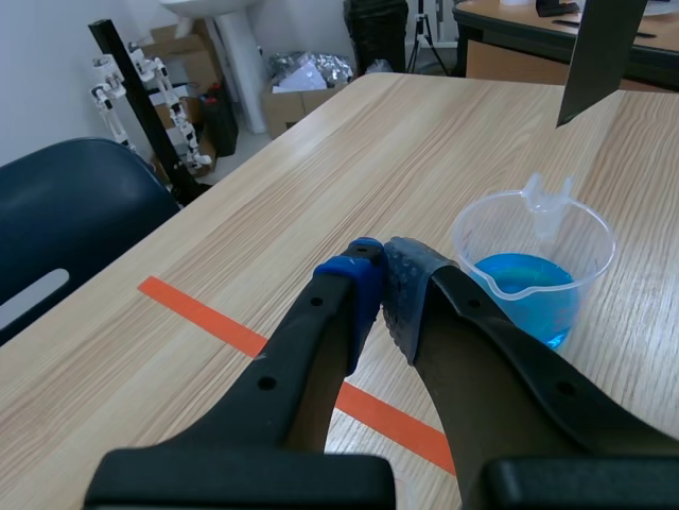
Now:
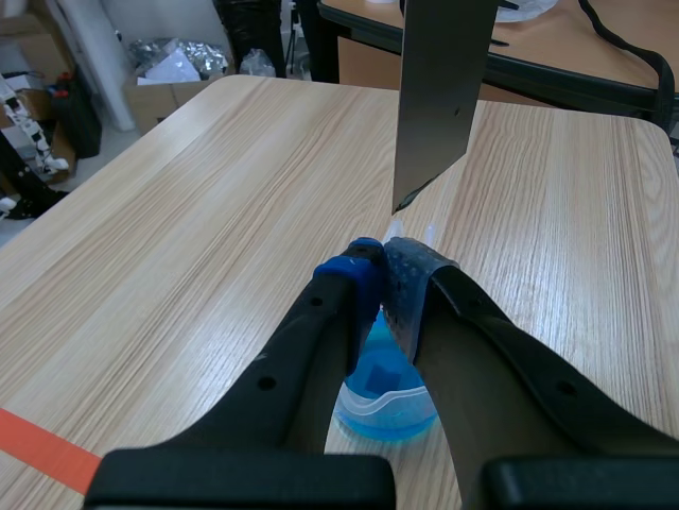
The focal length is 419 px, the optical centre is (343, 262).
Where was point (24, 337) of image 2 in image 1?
[218, 259]
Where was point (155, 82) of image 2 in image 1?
[287, 90]
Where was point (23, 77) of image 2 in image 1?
[184, 87]
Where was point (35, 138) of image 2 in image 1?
[188, 137]
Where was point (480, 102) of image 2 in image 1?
[619, 91]
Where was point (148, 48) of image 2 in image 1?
[283, 60]
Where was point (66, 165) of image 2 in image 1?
[209, 161]
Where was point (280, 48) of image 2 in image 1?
[403, 58]
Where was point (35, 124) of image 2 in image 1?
[190, 126]
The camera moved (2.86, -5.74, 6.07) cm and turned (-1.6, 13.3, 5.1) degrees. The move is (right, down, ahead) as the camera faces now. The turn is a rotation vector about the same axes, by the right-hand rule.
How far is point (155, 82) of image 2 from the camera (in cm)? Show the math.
Match in image 1: (287, 90)
Lens distortion: small
Corrected for the turn = (287, 90) rotated by (1.6, -13.3, -5.1) degrees = (164, 75)
Disparity in x = 164 - 155 = 9 px, too small to triangulate
Depth by eye ~ 197.6 cm
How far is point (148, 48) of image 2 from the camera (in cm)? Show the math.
Match in image 1: (283, 60)
Lens distortion: small
Corrected for the turn = (283, 60) rotated by (1.6, -13.3, -5.1) degrees = (156, 42)
Disparity in x = 156 - 148 = 8 px, too small to triangulate
Depth by eye ~ 212.2 cm
